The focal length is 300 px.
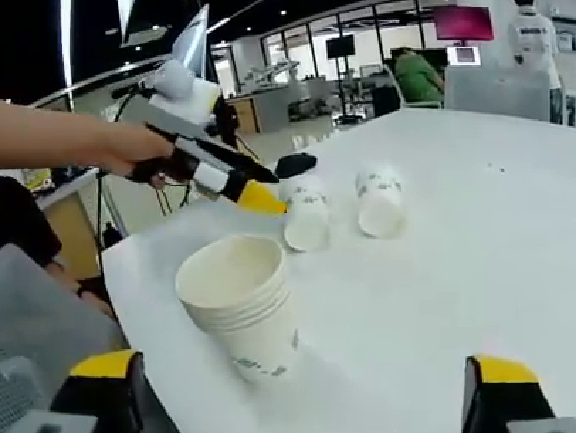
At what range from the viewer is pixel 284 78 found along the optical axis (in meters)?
5.037

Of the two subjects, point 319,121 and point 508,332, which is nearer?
point 508,332

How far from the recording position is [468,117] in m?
0.863

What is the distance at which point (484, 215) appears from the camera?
1.143 feet

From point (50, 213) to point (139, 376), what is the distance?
6.073 feet

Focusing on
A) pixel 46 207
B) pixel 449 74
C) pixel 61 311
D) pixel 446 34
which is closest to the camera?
pixel 61 311

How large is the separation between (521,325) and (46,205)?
1.978 metres

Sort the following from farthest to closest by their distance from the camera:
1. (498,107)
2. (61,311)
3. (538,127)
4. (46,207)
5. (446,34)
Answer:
(446,34) > (46,207) > (498,107) > (538,127) > (61,311)

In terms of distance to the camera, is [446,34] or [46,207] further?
[446,34]

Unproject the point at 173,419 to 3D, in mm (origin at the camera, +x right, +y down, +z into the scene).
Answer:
(-94, 164, 188)

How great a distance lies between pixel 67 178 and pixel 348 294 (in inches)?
79.04

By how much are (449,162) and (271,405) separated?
542 millimetres

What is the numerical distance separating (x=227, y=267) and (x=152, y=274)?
243 mm

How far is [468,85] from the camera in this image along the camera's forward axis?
3.032 feet

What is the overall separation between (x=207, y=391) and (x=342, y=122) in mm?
4618

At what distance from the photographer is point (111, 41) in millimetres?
3873

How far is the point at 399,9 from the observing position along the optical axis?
4224 millimetres

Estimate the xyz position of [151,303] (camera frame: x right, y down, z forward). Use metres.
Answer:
(-0.172, 0.108, 0.335)

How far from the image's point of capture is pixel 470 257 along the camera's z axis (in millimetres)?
286

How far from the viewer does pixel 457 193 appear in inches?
16.44

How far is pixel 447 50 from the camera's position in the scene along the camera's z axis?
7.520ft

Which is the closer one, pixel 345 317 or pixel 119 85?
pixel 345 317

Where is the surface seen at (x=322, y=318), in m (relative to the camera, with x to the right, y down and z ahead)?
(0.032, 0.095, 0.266)
